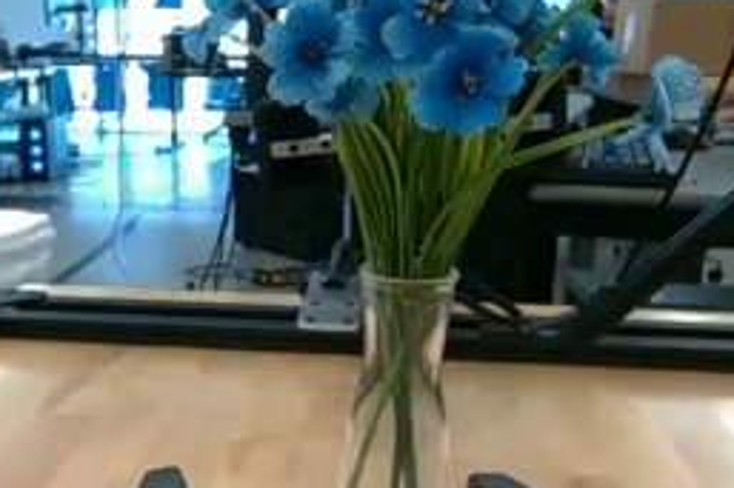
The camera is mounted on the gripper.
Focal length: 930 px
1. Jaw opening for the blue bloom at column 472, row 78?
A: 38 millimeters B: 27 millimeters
A
